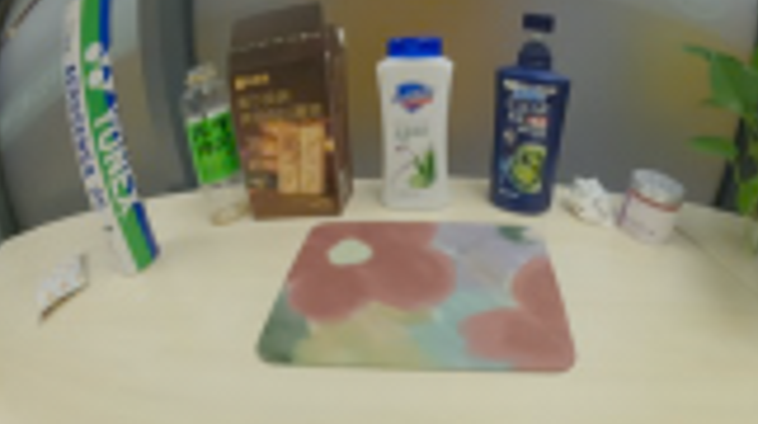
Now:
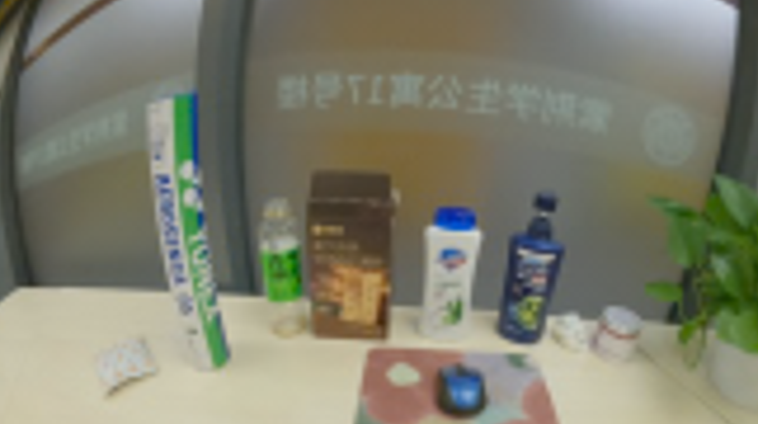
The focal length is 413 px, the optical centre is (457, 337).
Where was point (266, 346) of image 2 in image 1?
[199, 238]
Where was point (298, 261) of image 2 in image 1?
[228, 129]
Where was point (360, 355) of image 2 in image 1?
[301, 234]
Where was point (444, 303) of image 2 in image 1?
[410, 159]
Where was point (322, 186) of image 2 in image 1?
[244, 32]
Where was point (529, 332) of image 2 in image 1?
[530, 196]
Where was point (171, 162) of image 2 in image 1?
[77, 48]
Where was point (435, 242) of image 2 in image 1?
[389, 78]
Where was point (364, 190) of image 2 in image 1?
[293, 26]
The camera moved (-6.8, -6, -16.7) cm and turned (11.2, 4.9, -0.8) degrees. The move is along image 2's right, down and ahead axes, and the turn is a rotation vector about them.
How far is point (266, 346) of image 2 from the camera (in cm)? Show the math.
Match in image 1: (199, 238)
Lens distortion: too large to triangulate
Depth by eye ≈ 59.0 cm
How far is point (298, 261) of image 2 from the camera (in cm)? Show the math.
Match in image 1: (228, 129)
Lens distortion: too large to triangulate
Depth by eye ≈ 57.0 cm
